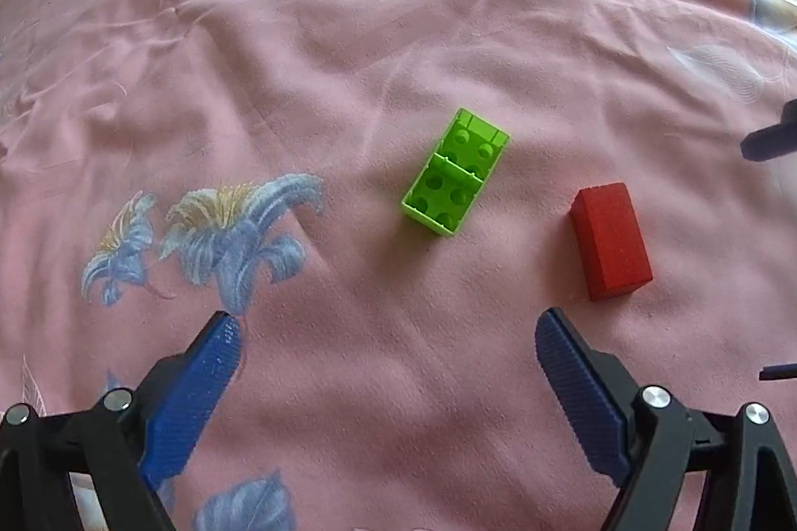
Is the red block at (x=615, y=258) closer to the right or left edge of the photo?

Right.

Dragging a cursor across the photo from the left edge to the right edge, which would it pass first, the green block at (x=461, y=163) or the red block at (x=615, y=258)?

The green block.

